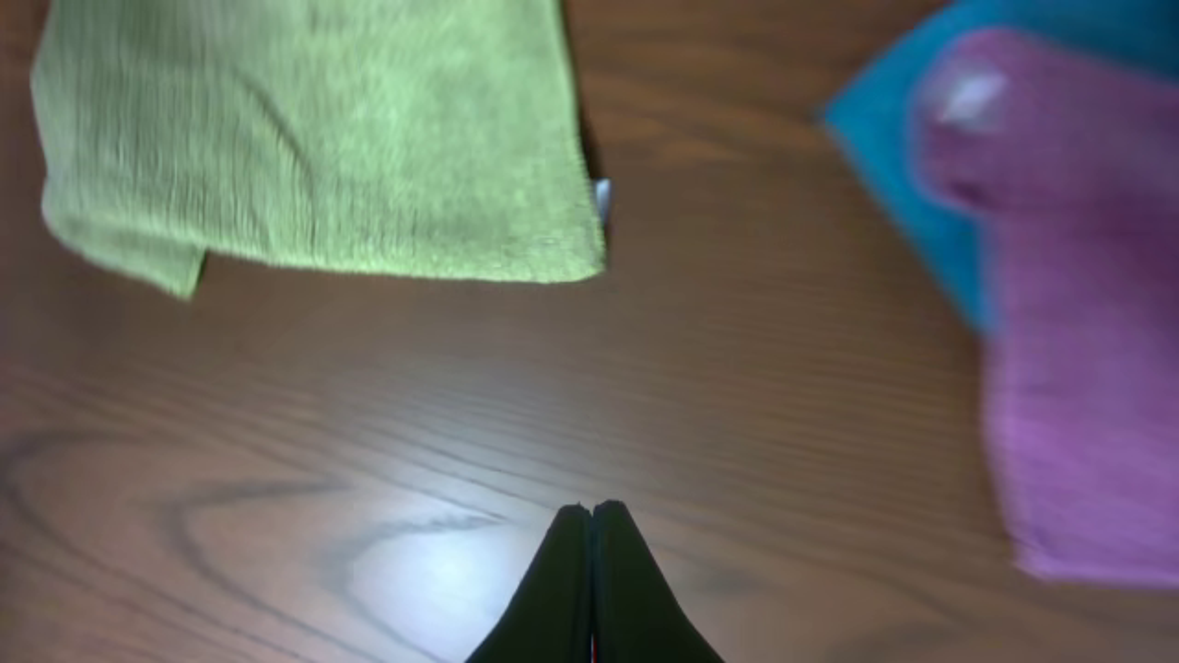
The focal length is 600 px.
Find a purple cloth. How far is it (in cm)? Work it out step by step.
Location: (1045, 127)
Endpoints: (1045, 43), (1045, 577)
Apparent size = 577 - 43 = 534 px
Real size ≈ 20.1 cm
Distance from the camera = focal length * real size / apparent size = 600 * 20.1 / 534 = 22.6 cm
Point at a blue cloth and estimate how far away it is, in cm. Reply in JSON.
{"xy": [870, 118], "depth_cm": 24.7}
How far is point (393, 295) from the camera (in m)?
0.289
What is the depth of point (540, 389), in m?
0.275
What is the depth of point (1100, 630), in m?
0.231
